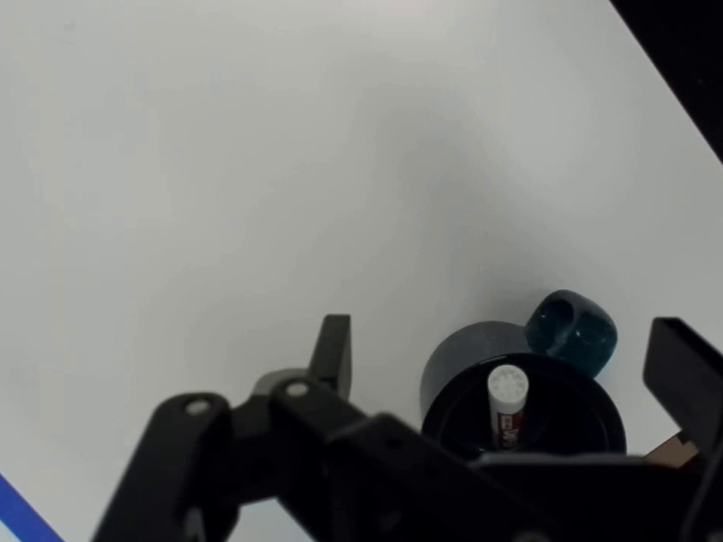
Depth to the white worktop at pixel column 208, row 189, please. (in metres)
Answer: Somewhere near 0.356 metres.
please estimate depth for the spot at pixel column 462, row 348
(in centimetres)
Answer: That's 30.6 centimetres.
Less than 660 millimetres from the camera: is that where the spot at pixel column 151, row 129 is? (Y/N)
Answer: Y
